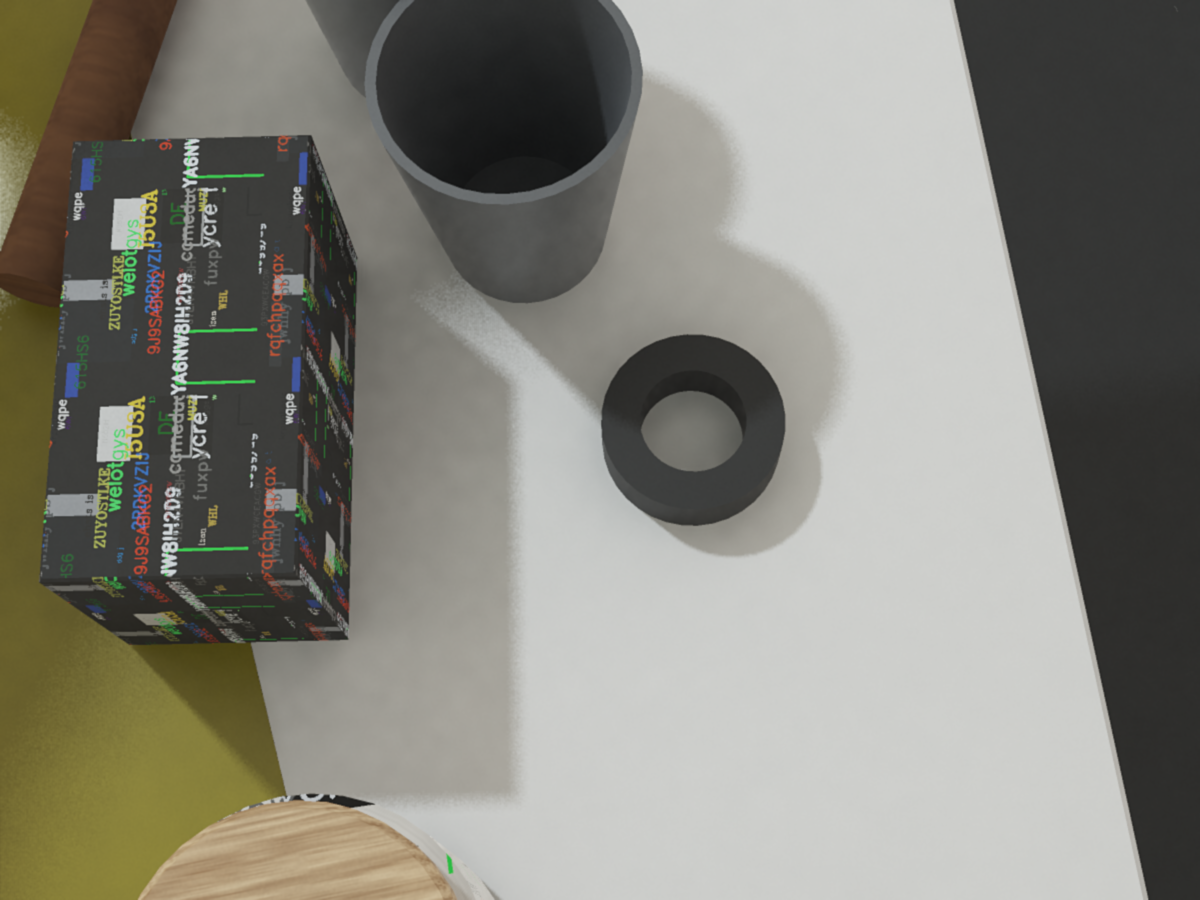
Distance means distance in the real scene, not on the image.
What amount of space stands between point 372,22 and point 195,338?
0.12m

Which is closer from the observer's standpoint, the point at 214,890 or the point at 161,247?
the point at 214,890

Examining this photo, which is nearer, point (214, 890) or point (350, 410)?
point (214, 890)

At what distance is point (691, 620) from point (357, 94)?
0.21m

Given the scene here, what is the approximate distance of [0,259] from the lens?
0.54 m

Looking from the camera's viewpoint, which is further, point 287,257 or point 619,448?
point 619,448

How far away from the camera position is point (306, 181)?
1.566ft

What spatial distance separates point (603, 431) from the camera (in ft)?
1.72

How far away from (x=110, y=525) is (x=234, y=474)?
34mm

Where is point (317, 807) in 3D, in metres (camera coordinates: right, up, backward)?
(-0.065, -0.082, -0.400)

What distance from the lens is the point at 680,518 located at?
1.732ft

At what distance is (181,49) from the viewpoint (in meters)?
0.59

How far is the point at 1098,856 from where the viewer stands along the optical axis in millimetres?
504

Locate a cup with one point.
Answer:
(509, 131)

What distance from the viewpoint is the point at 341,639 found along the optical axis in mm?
524

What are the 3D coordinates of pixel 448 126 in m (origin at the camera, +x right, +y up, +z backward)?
(-0.046, 0.099, -0.536)

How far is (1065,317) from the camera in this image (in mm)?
1314

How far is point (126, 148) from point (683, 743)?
232 mm
